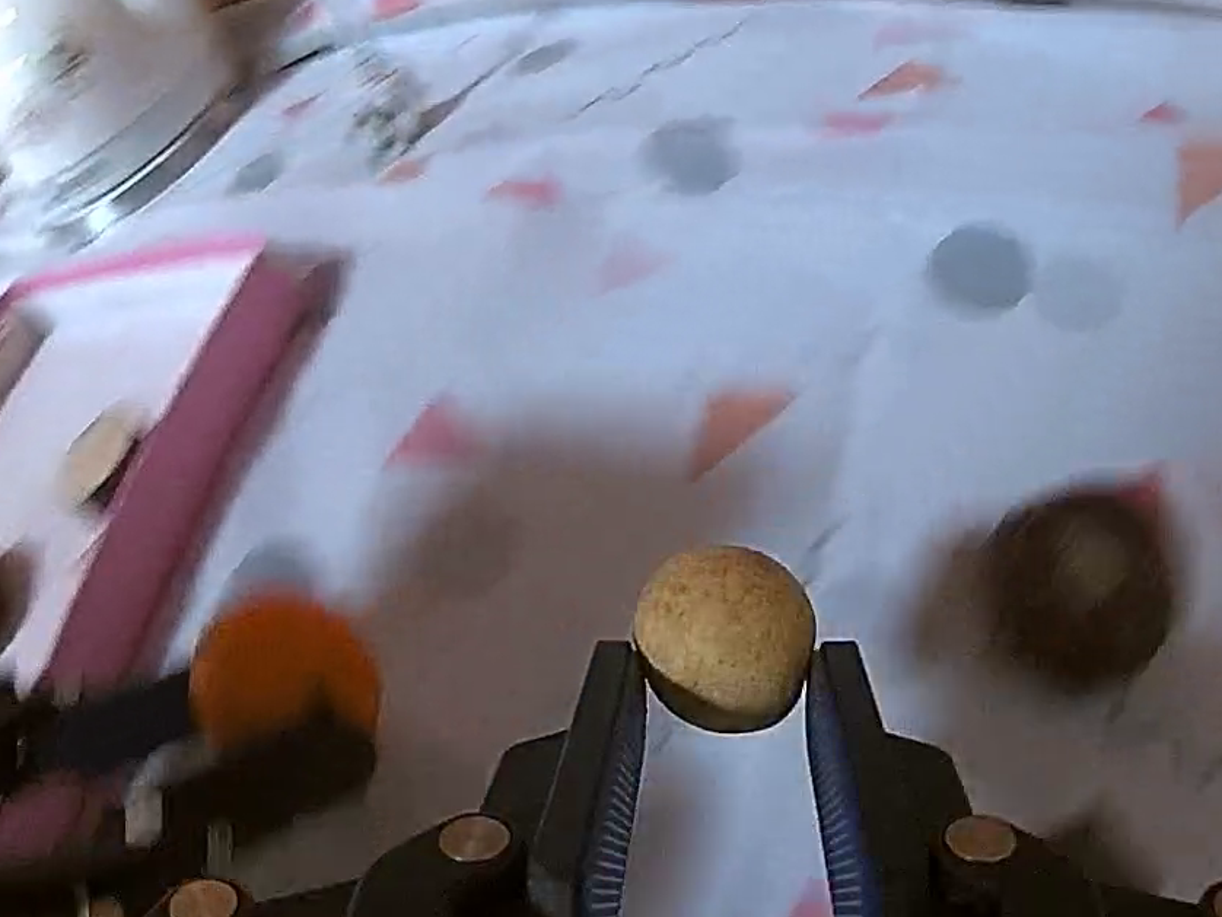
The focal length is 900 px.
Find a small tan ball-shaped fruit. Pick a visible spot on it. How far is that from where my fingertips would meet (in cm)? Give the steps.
Where the fingertips would meet: at (729, 672), depth ≈ 12.9 cm
Small tan ball-shaped fruit: at (722, 630), depth ≈ 11.4 cm
Forward = object depth - fingertip depth = 11.4 - 12.9 = -1.5 cm
Right of the fingertips ≈ -0.1 cm
Down from the fingertips ≈ -1.0 cm
Total distance = √(forward² + right² + down²) = √((-1.5)² + (-0.1)² + (-1.0)²) = 1.8 cm
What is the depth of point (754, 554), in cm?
12.4
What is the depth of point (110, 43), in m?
0.341
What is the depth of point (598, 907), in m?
0.078
